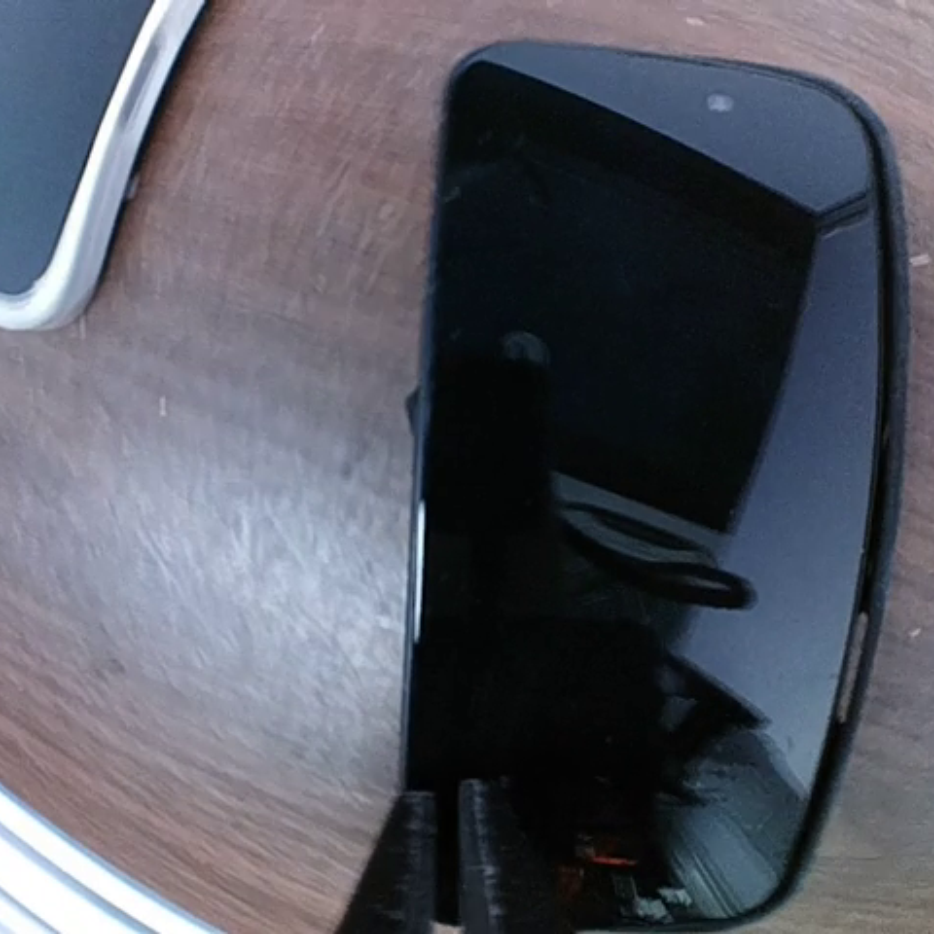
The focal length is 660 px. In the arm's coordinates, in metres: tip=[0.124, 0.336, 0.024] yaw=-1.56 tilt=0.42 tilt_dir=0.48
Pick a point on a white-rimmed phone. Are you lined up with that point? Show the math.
White-rimmed phone: at (47, 96)
Going straight down, the gripper lands at: (456, 800)
Gap right in the image ≈ -0.087 m
Gap up in the image ≈ 0.134 m
Image right, in the arm's axes = (cos(yaw), sin(yaw)) = (cos(-1.56), sin(-1.56)) = (0.011, -1.000)
Image up, in the arm's axes = (-sin(yaw), cos(yaw)) = (1.000, 0.011)
Move = gap right · image right + gap up · image up = -0.087 · (0.011, -1.000) + 0.134 · (1.000, 0.011) = (0.133, 0.088) m
New position = tip + move = (0.124, 0.336) + (0.133, 0.088) = (0.257, 0.424) m
Distance to move = √(0.133² + 0.088²) = 0.159 m
Lined up (within 0.02 m)? 0.159 ≥ 0.02, so no
